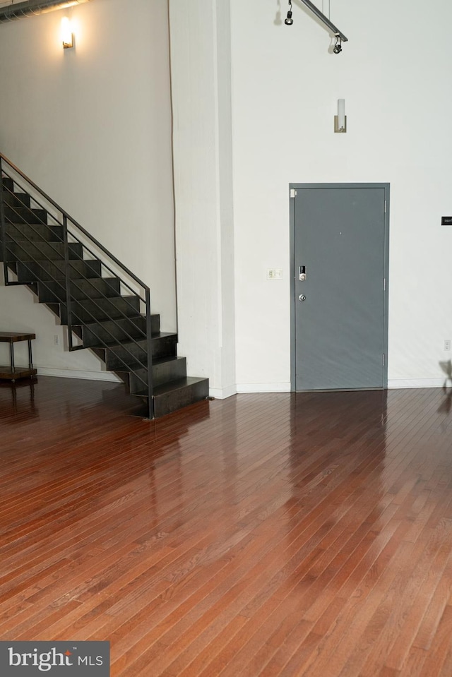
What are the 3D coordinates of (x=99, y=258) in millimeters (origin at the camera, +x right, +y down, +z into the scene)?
(-1535, -981, 7484)

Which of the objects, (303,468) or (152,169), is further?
(152,169)

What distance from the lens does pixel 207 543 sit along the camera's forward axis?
322 centimetres

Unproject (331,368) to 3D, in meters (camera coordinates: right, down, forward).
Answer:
(1.17, 0.34, 6.83)

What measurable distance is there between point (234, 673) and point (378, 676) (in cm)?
50

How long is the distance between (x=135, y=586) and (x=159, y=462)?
1.76m

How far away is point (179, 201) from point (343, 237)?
71.4 inches

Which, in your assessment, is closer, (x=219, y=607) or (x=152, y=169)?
(x=219, y=607)

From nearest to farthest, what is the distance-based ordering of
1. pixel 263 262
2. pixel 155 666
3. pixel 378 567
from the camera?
pixel 155 666 < pixel 378 567 < pixel 263 262

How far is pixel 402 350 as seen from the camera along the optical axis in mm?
6840

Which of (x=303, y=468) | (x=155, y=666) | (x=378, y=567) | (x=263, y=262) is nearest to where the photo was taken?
(x=155, y=666)

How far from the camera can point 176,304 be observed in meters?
6.85

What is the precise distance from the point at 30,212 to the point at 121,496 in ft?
15.1

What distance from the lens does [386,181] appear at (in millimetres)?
6633

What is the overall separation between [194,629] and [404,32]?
6.25 m

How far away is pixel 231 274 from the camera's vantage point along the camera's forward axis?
21.8ft

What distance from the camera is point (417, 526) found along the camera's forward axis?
337cm

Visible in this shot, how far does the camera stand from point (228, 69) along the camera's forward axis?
21.1ft

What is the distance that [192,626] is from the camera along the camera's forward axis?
2.48 metres

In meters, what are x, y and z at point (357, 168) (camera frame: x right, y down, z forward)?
(1.41, -1.83, 6.61)

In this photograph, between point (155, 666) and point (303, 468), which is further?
point (303, 468)

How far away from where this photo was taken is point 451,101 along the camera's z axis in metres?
6.52

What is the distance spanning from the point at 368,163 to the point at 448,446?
3272 mm
